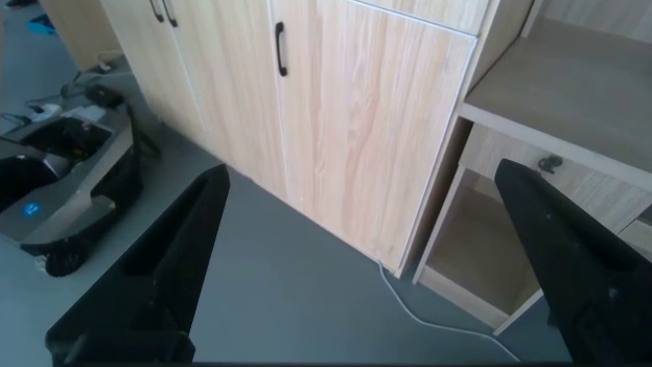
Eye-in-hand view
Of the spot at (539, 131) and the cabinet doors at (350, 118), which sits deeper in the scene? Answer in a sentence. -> Looking at the spot at (539, 131) and the cabinet doors at (350, 118), the one further back is the cabinet doors at (350, 118).
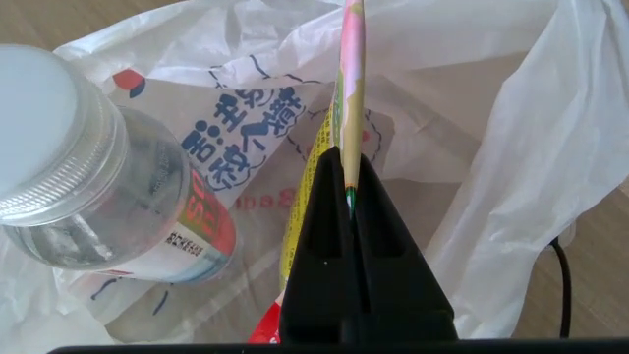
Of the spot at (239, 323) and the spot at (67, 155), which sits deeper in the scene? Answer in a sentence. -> Looking at the spot at (239, 323) and the spot at (67, 155), the one further back is the spot at (239, 323).
